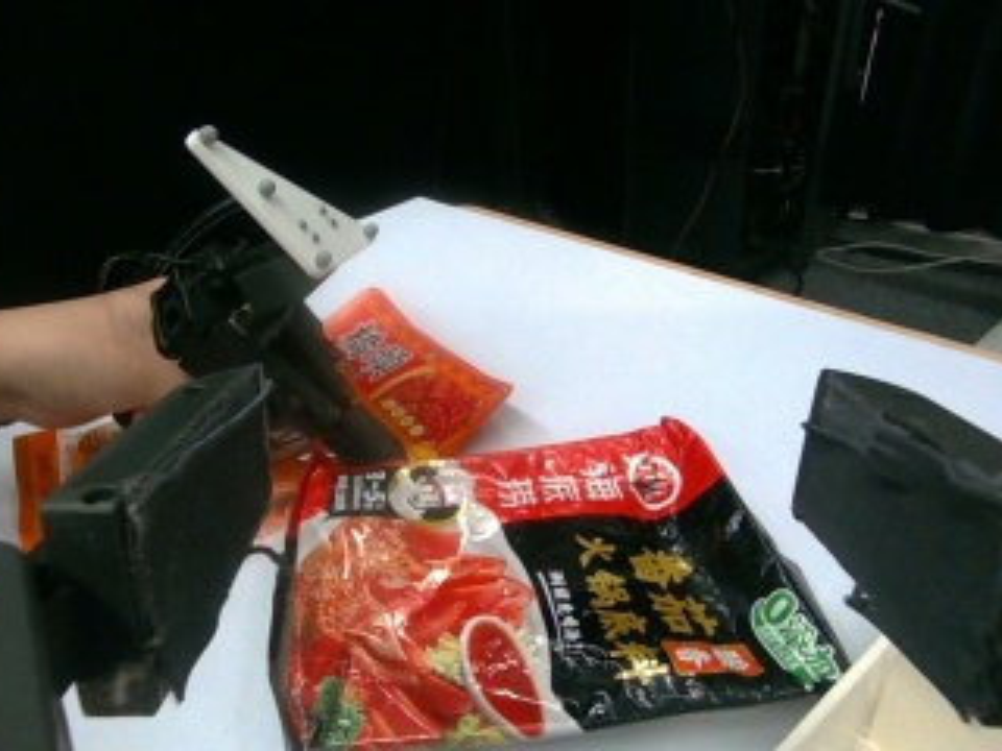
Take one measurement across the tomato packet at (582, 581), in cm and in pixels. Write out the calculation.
Real size ≈ 19.5 cm
Endpoints: (278, 618), (782, 558)
Apparent size = √((782 - 278)² + (618 - 558)²) = 508 px
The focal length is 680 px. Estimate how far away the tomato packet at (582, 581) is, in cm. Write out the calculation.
Distance = focal length × real size / apparent size = 680 × 19.5 / 508 = 26.1 cm
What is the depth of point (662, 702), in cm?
22.2
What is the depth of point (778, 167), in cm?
170.4
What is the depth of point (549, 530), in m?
0.296
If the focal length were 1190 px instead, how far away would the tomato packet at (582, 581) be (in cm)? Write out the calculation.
Distance = focal length × real size / apparent size = 1190 × 19.5 / 508 = 45.7 cm
